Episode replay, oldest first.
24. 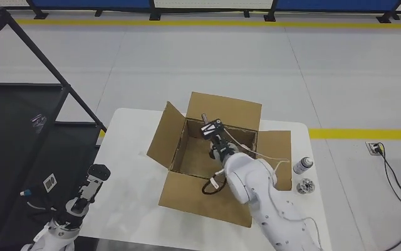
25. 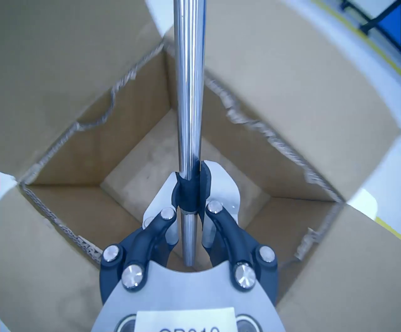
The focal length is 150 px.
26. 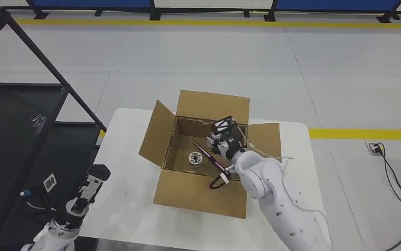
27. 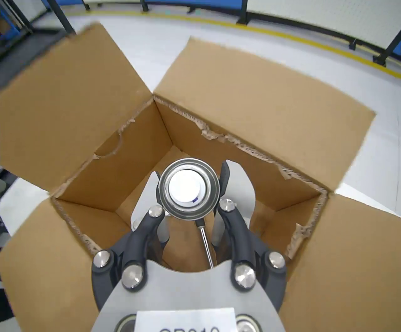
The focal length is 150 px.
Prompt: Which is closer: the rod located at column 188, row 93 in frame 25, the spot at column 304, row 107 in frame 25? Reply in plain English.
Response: In the comparison between the rod located at column 188, row 93 in frame 25 and the spot at column 304, row 107 in frame 25, the closer to the camera is the rod located at column 188, row 93 in frame 25.

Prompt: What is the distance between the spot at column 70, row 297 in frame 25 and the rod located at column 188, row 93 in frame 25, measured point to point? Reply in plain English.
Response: From the spot at column 70, row 297 in frame 25 to the rod located at column 188, row 93 in frame 25 it is 21.6 cm.

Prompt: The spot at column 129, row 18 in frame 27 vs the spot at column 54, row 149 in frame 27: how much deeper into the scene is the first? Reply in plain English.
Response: Relative to the spot at column 54, row 149 in frame 27, the spot at column 129, row 18 in frame 27 is further back by 162.4 cm.

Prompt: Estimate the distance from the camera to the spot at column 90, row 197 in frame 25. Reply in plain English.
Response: The camera is separated from the spot at column 90, row 197 in frame 25 by 25.2 cm.

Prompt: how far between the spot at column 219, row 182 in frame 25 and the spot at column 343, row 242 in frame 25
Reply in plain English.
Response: The segment joining the spot at column 219, row 182 in frame 25 and the spot at column 343, row 242 in frame 25 has a length of 17.5 cm.

